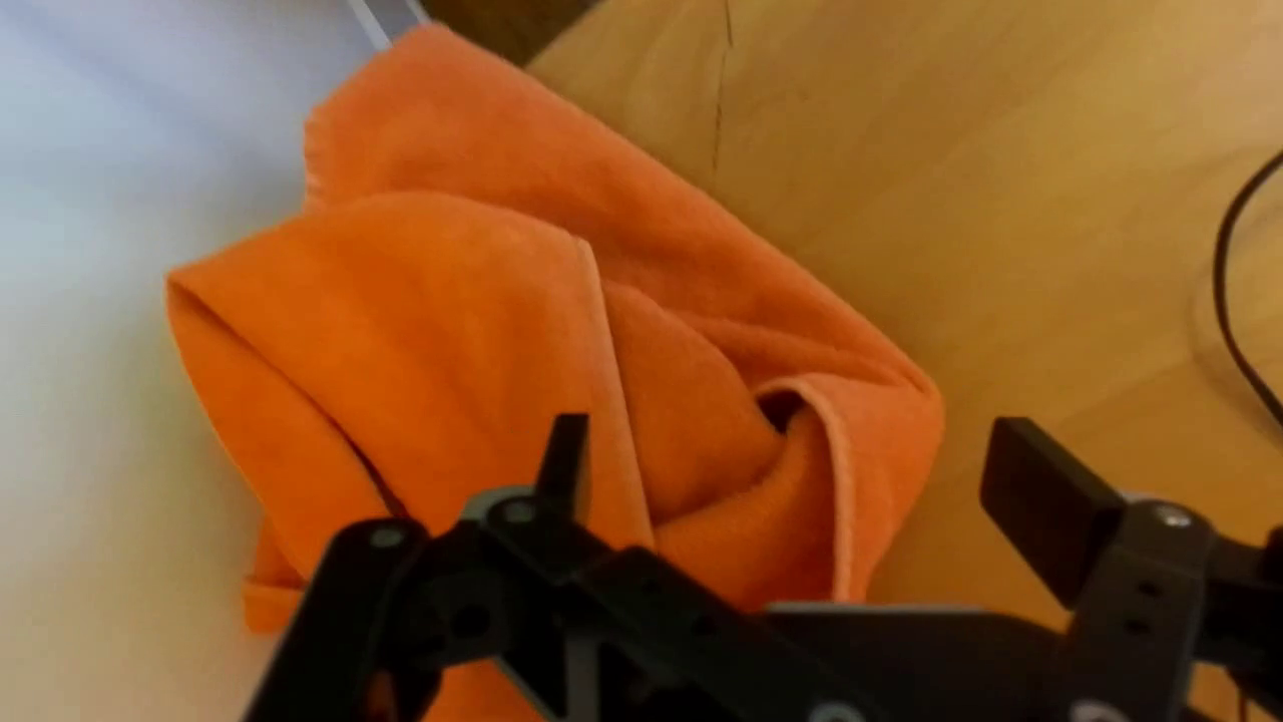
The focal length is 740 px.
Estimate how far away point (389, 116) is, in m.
0.336
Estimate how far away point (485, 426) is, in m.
0.288
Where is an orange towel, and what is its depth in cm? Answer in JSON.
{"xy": [505, 282], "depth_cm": 28.3}
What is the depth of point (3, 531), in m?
0.359
